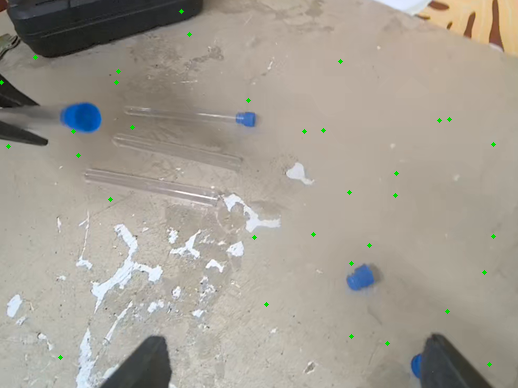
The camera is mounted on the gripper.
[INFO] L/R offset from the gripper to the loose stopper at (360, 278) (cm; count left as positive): -5.5
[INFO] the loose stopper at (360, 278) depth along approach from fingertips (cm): 15.9
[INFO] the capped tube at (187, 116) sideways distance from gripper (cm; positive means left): 12.8
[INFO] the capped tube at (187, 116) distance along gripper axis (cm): 33.5
